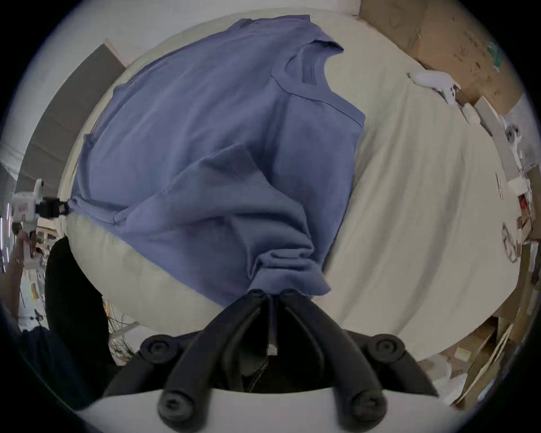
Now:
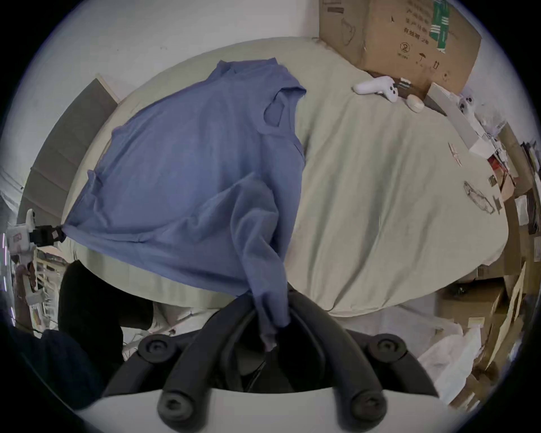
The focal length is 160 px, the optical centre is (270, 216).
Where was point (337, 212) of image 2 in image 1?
[387, 253]
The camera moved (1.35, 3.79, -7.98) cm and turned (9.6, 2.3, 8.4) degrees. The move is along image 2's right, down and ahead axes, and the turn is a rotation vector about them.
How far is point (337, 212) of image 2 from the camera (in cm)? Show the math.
Match in image 1: (387, 253)
Lens distortion: too large to triangulate
Depth ≈ 18.2 cm
